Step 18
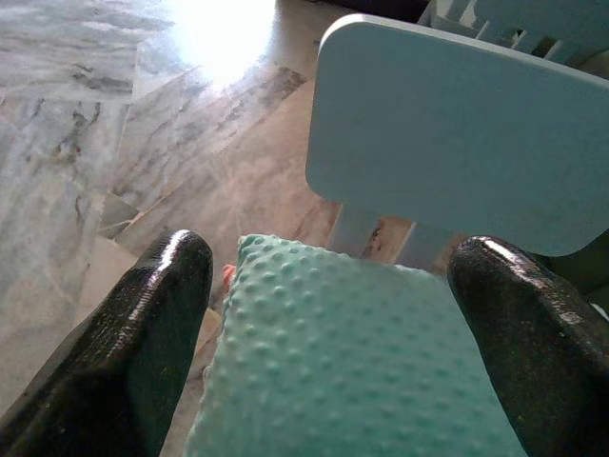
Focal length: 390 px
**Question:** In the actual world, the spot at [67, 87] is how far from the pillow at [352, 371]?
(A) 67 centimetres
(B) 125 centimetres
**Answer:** B

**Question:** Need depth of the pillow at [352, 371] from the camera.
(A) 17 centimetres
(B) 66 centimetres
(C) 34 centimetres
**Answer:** C

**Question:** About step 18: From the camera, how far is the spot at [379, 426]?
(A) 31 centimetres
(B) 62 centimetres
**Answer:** A

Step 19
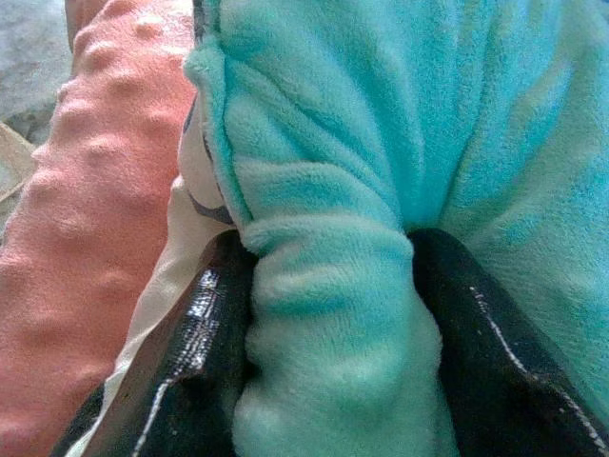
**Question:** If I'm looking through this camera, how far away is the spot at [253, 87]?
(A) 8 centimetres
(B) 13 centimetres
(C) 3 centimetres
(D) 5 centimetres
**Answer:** A

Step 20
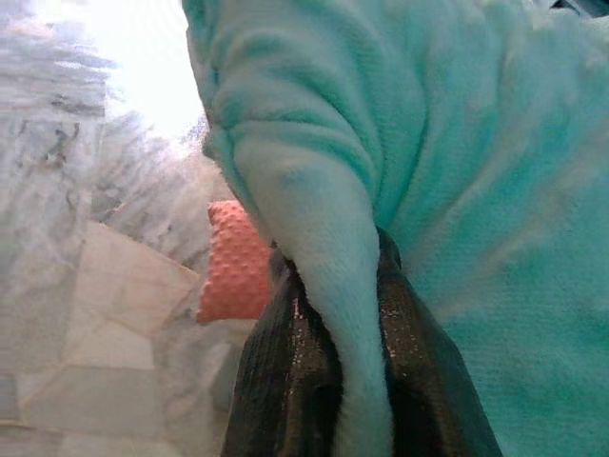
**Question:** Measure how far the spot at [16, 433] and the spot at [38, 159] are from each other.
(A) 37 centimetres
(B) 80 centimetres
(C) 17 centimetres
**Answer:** B

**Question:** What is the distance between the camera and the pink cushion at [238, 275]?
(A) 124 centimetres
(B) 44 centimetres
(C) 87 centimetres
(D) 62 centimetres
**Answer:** D

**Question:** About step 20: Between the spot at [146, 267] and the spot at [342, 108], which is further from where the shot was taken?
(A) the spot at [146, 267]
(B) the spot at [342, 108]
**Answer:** A

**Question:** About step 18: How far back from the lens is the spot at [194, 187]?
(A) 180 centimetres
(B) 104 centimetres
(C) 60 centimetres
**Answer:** B

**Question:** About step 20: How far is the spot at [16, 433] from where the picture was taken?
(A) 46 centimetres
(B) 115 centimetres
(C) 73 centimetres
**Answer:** C

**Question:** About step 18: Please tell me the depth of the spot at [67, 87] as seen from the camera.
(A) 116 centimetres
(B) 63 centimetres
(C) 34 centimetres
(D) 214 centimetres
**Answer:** A

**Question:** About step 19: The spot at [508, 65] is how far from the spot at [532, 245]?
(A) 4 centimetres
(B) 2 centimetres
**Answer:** A

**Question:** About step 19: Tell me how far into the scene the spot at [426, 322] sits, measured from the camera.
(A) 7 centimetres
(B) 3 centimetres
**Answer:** A

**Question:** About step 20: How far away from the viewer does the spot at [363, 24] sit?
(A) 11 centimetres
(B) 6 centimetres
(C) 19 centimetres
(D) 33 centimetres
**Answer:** A

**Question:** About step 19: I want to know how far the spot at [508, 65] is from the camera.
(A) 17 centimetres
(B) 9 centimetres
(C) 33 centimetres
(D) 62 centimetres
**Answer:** B

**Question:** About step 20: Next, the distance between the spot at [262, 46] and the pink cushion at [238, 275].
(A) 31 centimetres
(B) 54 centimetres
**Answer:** B

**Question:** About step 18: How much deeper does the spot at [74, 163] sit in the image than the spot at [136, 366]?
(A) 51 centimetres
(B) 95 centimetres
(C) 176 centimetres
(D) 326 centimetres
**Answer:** B

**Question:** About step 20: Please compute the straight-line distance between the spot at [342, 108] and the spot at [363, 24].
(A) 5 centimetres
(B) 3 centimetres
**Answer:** B

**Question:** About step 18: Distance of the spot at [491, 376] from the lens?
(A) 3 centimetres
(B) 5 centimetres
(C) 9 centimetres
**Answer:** C

